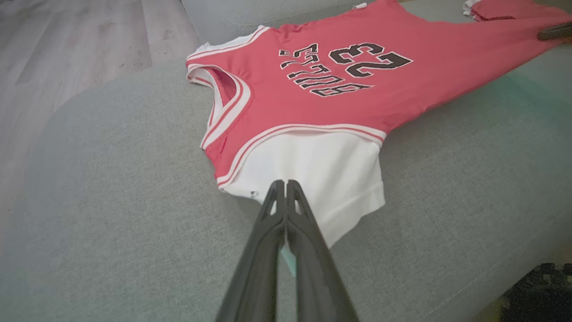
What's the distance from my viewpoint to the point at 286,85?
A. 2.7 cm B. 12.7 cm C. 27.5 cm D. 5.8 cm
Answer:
C
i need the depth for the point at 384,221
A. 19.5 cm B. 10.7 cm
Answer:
A
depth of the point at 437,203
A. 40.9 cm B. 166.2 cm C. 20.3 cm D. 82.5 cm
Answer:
C
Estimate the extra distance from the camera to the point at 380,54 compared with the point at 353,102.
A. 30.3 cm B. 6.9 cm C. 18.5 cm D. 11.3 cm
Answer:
B
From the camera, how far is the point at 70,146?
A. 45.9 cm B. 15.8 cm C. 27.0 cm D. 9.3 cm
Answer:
C
